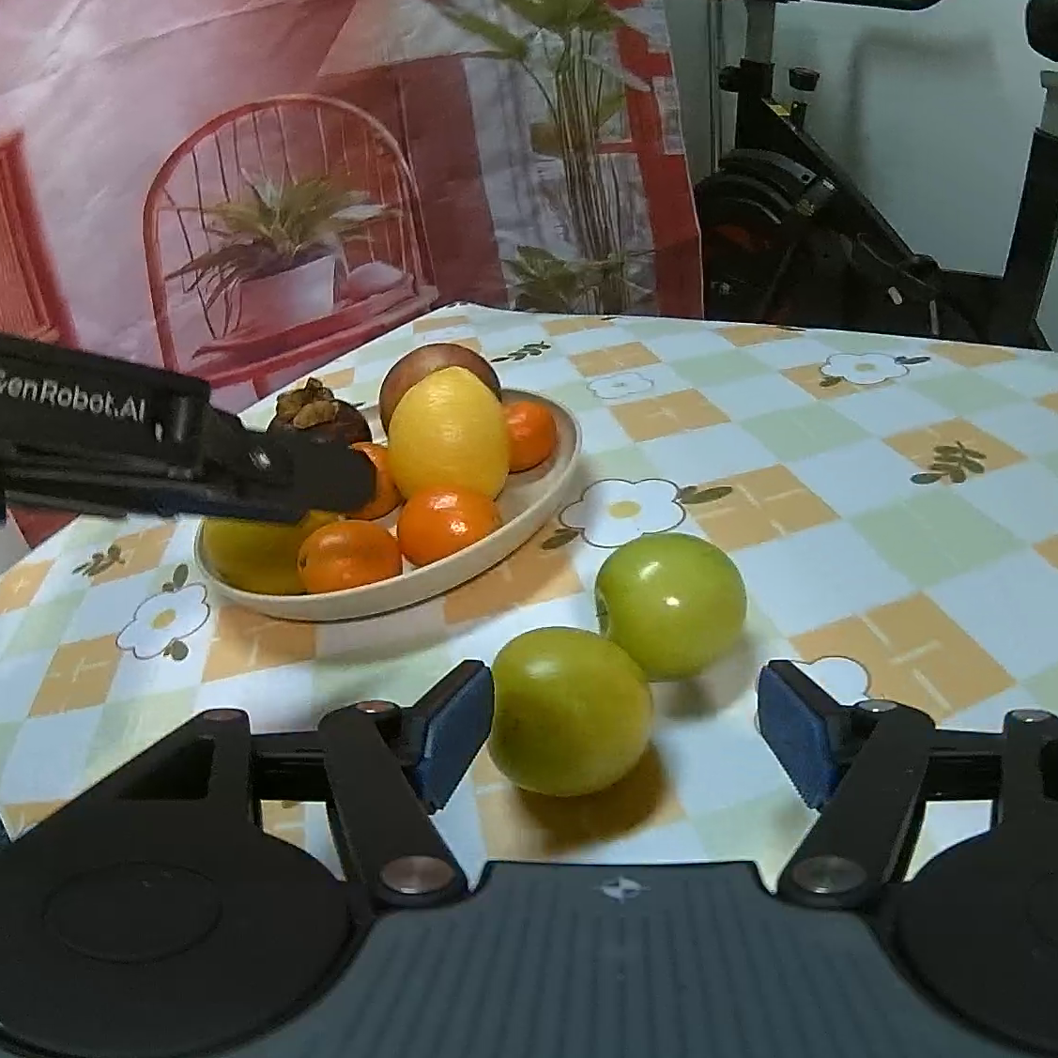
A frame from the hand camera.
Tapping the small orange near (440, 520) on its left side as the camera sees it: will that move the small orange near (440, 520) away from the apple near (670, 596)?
no
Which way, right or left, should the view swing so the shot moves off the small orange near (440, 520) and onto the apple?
right
